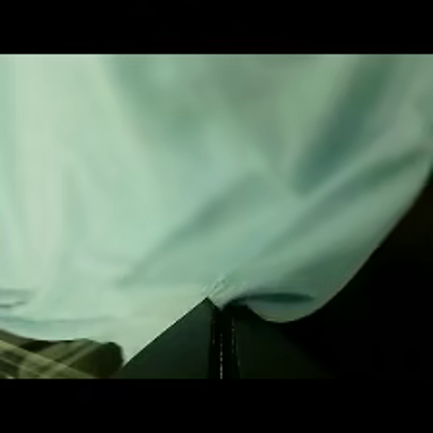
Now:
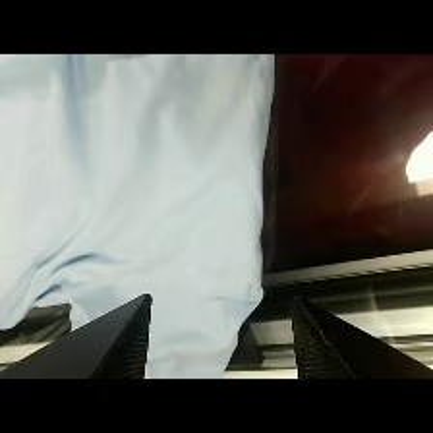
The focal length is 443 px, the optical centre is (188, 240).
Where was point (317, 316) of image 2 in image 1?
on the gripper
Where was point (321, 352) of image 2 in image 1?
on the gripper
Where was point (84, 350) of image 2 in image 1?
on the gripper
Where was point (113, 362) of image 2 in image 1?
on the gripper
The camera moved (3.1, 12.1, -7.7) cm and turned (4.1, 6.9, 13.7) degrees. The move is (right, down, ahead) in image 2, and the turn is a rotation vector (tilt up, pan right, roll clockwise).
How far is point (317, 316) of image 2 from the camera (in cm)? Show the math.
Match in image 1: it moves with the camera, so can't triangulate
Depth by eye ≈ 14.3 cm
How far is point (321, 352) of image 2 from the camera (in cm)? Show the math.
Match in image 1: it moves with the camera, so can't triangulate
Depth by eye ≈ 13.5 cm
